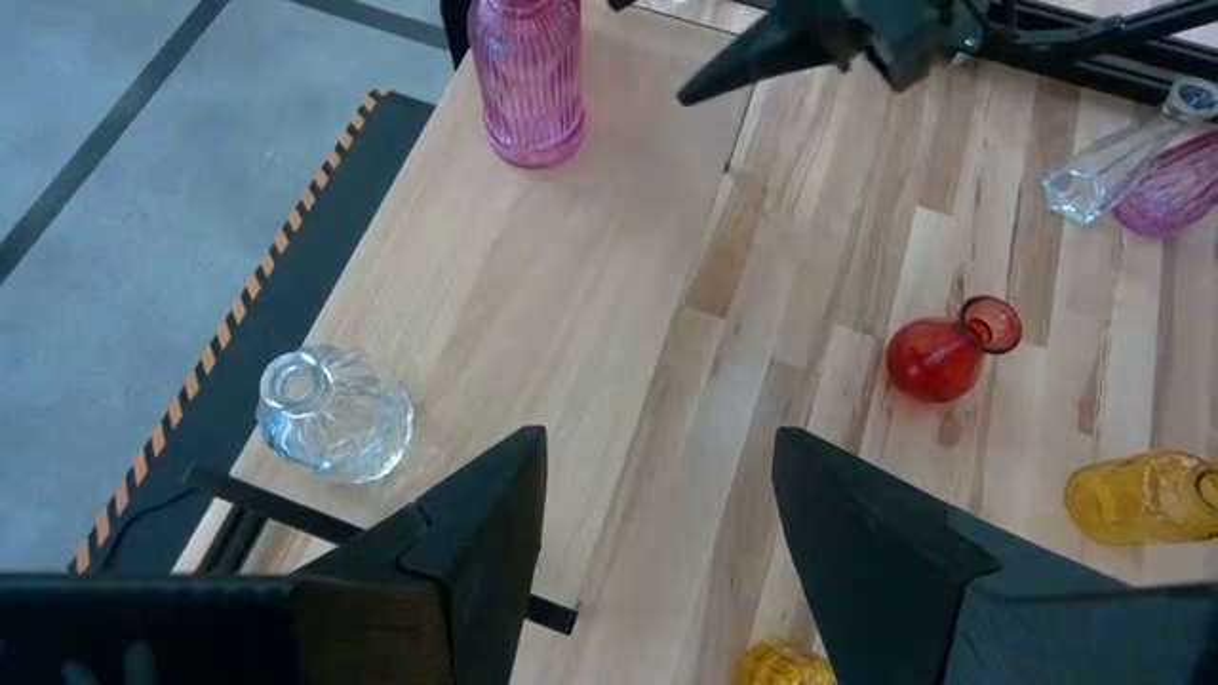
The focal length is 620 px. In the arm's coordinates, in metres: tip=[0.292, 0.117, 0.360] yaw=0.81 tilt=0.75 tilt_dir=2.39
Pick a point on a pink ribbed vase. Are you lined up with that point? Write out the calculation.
Pink ribbed vase: pixel (522, 29)
Where the gripper would land if it went straight down: (631, 571)
Error right in the image ≈ -0.059 m
Error up in the image ≈ 0.255 m
Image right, in the arm's axes = (cos(yaw), sin(yaw)) = (cos(0.81), sin(0.81)) = (0.689, 0.724)
Image up, in the arm's axes = (-sin(yaw), cos(yaw)) = (-0.724, 0.689)
Move = error right · image right + error up · image up = -0.059 · (0.689, 0.724) + 0.255 · (-0.724, 0.689) = (-0.225, 0.133) m
Goal = tip + move = (0.292, 0.117) + (-0.225, 0.133) = (0.067, 0.250) m
Length of the move = √((-0.225)² + 0.133²) = 0.261 m
Lined up (within 0.02 m)? 0.261 ≥ 0.02, so no
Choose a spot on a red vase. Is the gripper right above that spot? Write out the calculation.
Red vase: pixel (941, 349)
Where the gripper would land if it went straight down: (631, 571)
Error right in the image ≈ 0.227 m
Error up in the image ≈ 0.150 m
Image right, in the arm's axes = (cos(yaw), sin(yaw)) = (cos(0.81), sin(0.81)) = (0.689, 0.724)
Image up, in the arm's axes = (-sin(yaw), cos(yaw)) = (-0.724, 0.689)
Move = error right · image right + error up · image up = 0.227 · (0.689, 0.724) + 0.150 · (-0.724, 0.689) = (0.048, 0.268) m
Goal = tip + move = (0.292, 0.117) + (0.048, 0.268) = (0.340, 0.385) m
Length of the move = √(0.048² + 0.268²) = 0.272 m
Lined up (within 0.02 m)? 0.272 ≥ 0.02, so no
